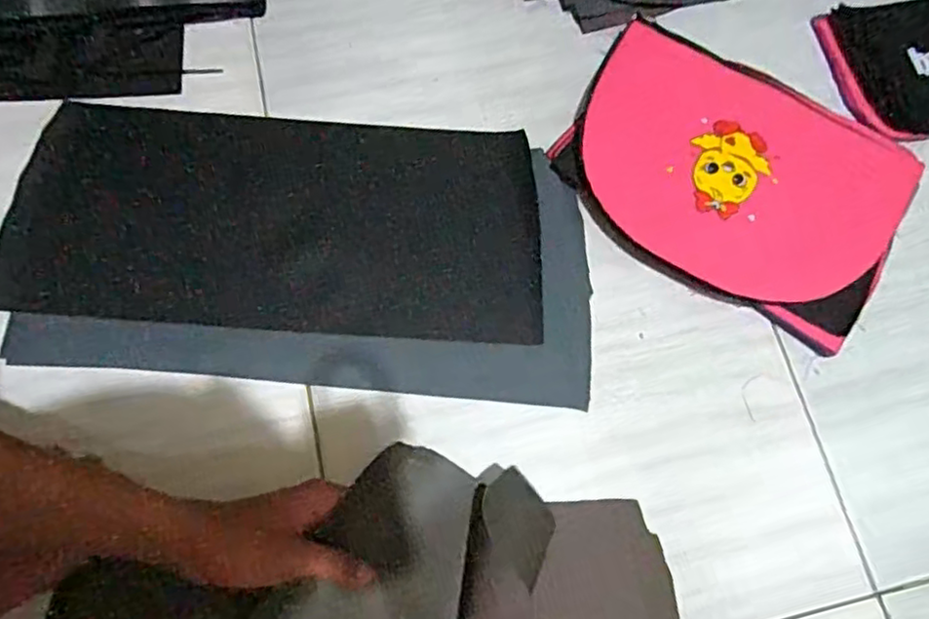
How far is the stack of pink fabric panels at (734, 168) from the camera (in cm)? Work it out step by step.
Edges: (577, 108), (883, 269)
Real size: about 31.1 cm
Size in the image = sqrt((883 - 577)^2 + (269 - 108)^2) = 346 px
Focal length: about 660 px
Depth = focal length * real size / size in the image = 660 * 31.1 / 346 = 59.3 cm
